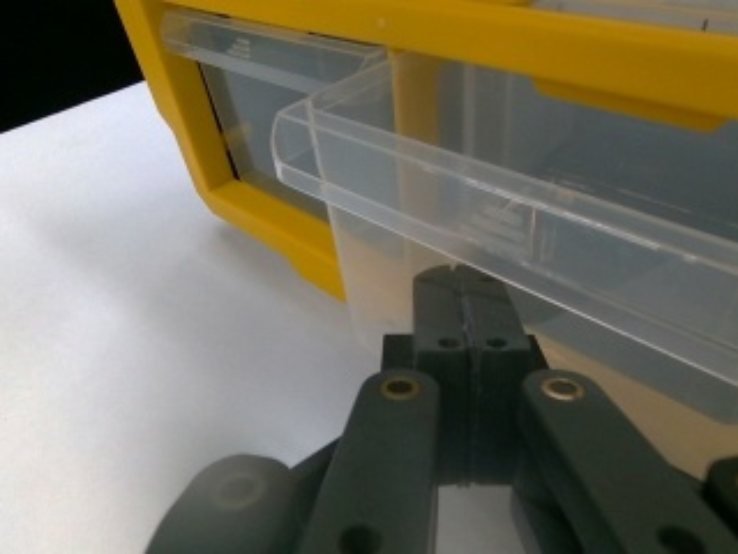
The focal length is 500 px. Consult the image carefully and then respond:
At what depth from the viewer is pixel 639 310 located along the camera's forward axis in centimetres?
6.9

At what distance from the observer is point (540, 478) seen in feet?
0.22

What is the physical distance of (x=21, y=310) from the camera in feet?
0.78

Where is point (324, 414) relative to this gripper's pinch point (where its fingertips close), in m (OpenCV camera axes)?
(-0.033, 0.042, 0.066)

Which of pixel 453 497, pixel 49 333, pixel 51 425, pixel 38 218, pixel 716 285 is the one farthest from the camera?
pixel 38 218

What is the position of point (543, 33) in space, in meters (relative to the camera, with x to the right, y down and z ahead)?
(0.036, -0.050, 0.100)

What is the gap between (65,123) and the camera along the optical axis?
0.40 meters

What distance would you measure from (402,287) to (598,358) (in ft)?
0.17

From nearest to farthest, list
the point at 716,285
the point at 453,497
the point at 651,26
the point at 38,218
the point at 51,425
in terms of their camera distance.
1. the point at 716,285
2. the point at 651,26
3. the point at 453,497
4. the point at 51,425
5. the point at 38,218

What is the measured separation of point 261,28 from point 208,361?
0.403 ft

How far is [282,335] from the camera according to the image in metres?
0.21

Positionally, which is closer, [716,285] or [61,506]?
[716,285]

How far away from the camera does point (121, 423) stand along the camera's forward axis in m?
0.18

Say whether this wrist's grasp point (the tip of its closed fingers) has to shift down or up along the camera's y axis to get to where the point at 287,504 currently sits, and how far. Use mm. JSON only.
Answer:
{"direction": "down", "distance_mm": 19}

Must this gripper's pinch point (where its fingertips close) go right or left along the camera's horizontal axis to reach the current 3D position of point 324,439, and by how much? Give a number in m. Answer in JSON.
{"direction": "left", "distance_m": 0.033}

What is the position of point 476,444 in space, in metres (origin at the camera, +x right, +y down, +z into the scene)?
(0.017, 0.026, 0.078)

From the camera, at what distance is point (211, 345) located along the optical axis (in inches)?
8.20

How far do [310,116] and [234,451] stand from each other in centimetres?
12.0

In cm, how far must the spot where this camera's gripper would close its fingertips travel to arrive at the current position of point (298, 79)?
8.8

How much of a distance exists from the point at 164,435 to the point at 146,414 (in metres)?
0.01

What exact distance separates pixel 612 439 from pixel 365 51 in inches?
4.66

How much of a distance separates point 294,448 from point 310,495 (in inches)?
4.40

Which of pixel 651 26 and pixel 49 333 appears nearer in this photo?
pixel 651 26

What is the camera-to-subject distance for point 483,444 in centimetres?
7.8

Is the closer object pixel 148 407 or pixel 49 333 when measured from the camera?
pixel 148 407

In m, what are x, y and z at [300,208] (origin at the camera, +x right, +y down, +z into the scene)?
(-0.030, -0.030, 0.228)

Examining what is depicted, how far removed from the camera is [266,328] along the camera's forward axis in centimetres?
21.1
